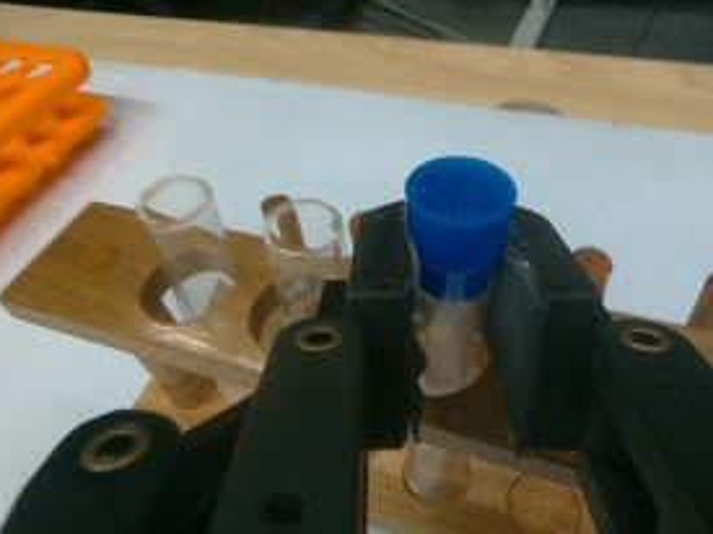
the blue cap end-to-end length - 21mm
the blue cap camera range - 74mm
the blue cap width (real) - 13mm
